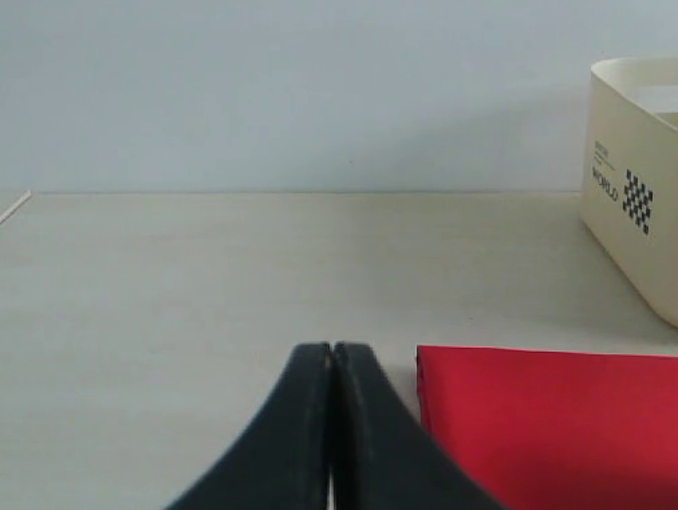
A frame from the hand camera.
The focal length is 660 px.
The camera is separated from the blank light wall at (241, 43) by 24.8 inches.
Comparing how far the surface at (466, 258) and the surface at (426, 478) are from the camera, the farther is the surface at (466, 258).
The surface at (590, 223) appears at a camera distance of 23.5 inches.
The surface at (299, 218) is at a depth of 25.4 inches.
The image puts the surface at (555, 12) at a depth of 23.6 inches.
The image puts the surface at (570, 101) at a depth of 25.3 inches.
